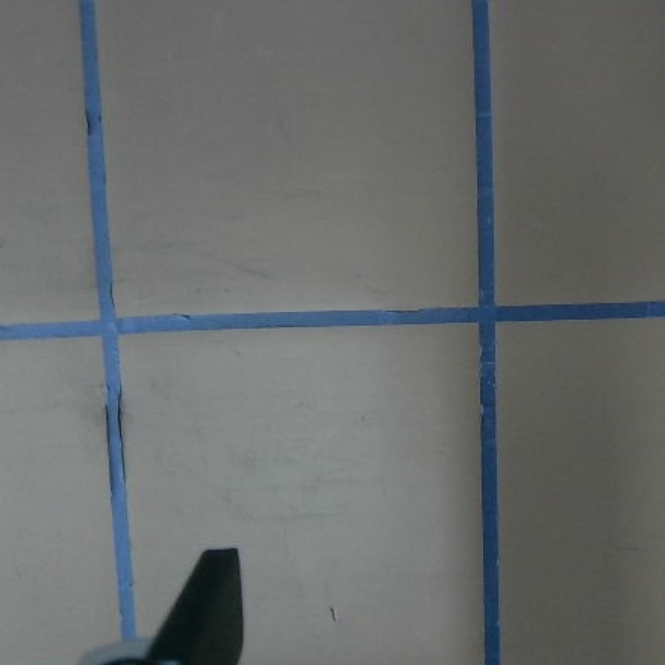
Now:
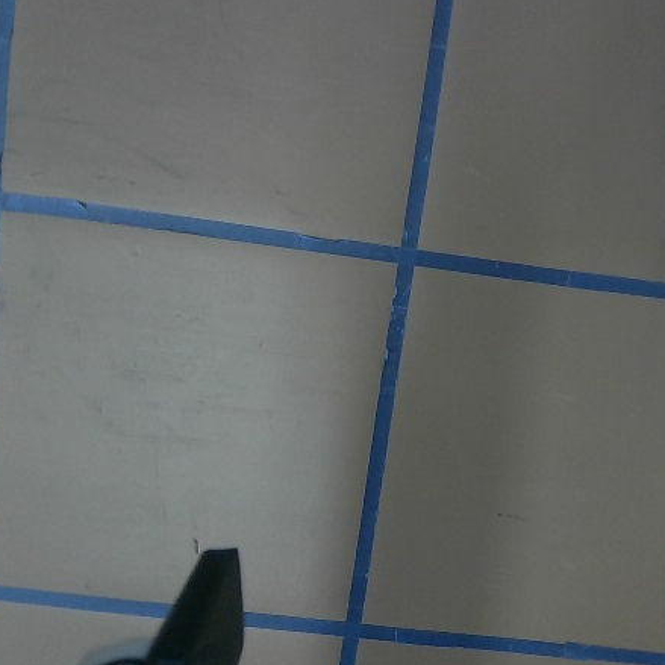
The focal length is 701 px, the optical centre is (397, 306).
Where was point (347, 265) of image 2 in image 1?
[431, 332]
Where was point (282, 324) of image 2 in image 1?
[380, 397]
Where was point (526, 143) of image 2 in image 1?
[582, 189]
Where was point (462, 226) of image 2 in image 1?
[534, 278]
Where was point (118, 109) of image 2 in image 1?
[205, 227]
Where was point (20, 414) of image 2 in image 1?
[160, 512]
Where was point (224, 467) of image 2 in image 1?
[348, 536]
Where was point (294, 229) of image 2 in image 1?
[377, 307]
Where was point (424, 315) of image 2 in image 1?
[512, 368]
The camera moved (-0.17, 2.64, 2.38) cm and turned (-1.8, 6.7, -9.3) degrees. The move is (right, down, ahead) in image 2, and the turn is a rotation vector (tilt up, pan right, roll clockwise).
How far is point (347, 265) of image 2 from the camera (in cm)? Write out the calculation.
In image 1: (431, 332)
Lens distortion: small
With the camera's turn undone = (431, 332) rotated by (1.8, -6.7, 9.3) degrees = (346, 309)
Disparity in y = 309 - 265 = 44 px
Pixels from centre = 309 - 306 = 3 px
Depth = (focal length × move down - pixels from centre × move ahead) / disparity = (701 × 2.64 - 3 × 2.38) / 44 = (1850.64 - 7.14) / 44 = 1843.5 / 44 = 41.9 cm
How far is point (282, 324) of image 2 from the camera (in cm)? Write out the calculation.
In image 1: (380, 397)
Lens distortion: small
With the camera's turn undone = (380, 397) rotated by (1.8, -6.7, 9.3) degrees = (285, 365)
Disparity in y = 365 - 324 = 41 px
Pixels from centre = 365 - 306 = 59 px
Depth = (focal length × move down - pixels from centre × move ahead) / disparity = (701 × 2.64 - 59 × 2.38) / 41 = (1850.64 - 140.42) / 41 = 1710.22 / 41 = 41.7 cm
